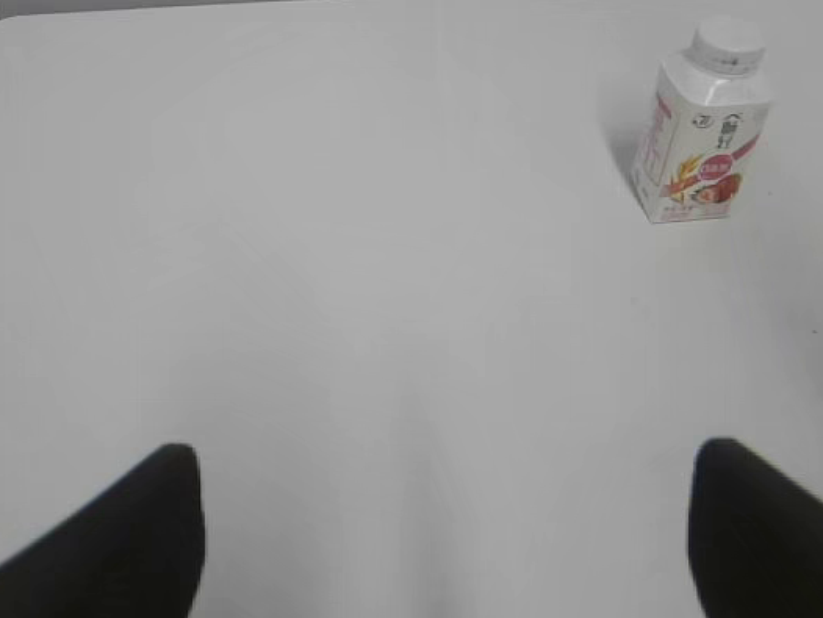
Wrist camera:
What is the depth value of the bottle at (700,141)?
roughly 42.9 cm

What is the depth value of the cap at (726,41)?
roughly 40.5 cm

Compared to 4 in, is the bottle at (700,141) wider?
nope

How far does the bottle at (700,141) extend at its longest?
roughly 11.9 cm

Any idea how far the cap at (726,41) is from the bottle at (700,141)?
roughly 5.4 cm

